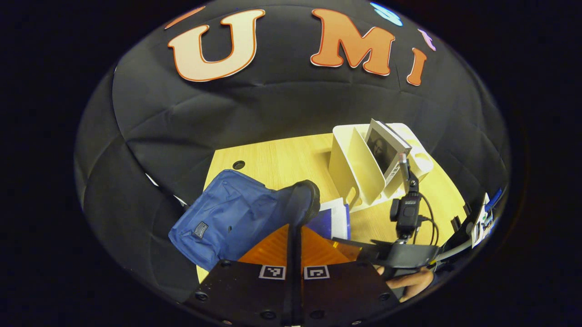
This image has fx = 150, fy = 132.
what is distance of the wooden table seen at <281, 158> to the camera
23.9 in.
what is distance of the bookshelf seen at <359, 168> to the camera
17.5 in.
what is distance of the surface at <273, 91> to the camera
17.7 in.
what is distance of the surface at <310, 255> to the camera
3.3 in.
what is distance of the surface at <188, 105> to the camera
15.7 in.
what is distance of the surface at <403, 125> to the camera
17.5 in.
